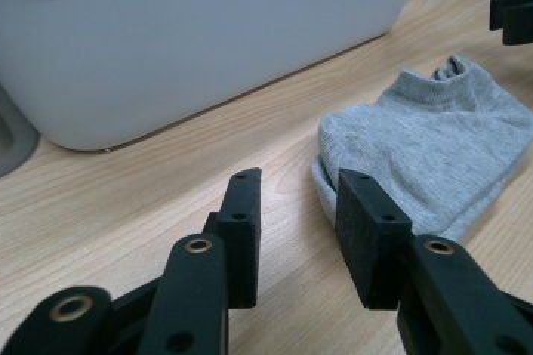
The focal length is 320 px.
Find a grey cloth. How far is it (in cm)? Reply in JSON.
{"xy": [438, 141], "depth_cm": 16.8}
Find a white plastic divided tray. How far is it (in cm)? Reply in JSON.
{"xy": [110, 67], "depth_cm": 13.0}
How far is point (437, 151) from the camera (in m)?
0.163
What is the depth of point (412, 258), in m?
0.068
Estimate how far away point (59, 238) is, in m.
0.128
